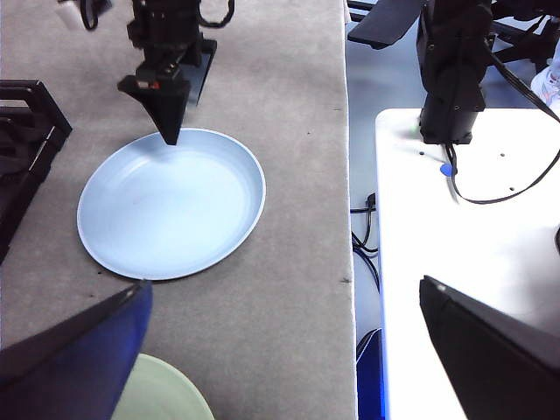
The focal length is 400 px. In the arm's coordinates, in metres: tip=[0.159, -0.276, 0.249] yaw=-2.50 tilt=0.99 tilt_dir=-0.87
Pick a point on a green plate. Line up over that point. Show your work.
Green plate: at (158, 393)
Where the gripper would land: (313, 418)
Gap right in the image ≈ -0.128 m
Gap up in the image ≈ 0.018 m
Image right, in the arm's axes = (cos(yaw), sin(yaw)) = (cos(-2.50), sin(-2.50)) = (-0.801, -0.598)
Image up, in the arm's axes = (-sin(yaw), cos(yaw)) = (0.598, -0.801)
Move = gap right × image right + gap up × image up = -0.128 × (-0.801, -0.598) + 0.018 × (0.598, -0.801) = (0.113, 0.062) m
New position = tip + move = (0.159, -0.276) + (0.113, 0.062) = (0.272, -0.214) m
Length of the move = √(0.113² + 0.062²) = 0.129 m
Lined up already (within 0.02 m)? 0.129 ≥ 0.02, so no
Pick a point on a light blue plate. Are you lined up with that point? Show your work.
Light blue plate: at (166, 210)
Where the gripper would land: (313, 418)
Gap right in the image ≈ -0.157 m
Gap up in the image ≈ 0.211 m
Image right, in the arm's axes = (cos(yaw), sin(yaw)) = (cos(-2.50), sin(-2.50)) = (-0.801, -0.598)
Image up, in the arm's axes = (-sin(yaw), cos(yaw)) = (0.598, -0.801)
Move = gap right × image right + gap up × image up = -0.157 × (-0.801, -0.598) + 0.211 × (0.598, -0.801) = (0.252, -0.075) m
New position = tip + move = (0.159, -0.276) + (0.252, -0.075) = (0.411, -0.351) m
Length of the move = √(0.252² + (-0.075)²) = 0.263 m
Lined up (within 0.02 m)? 0.263 ≥ 0.02, so no
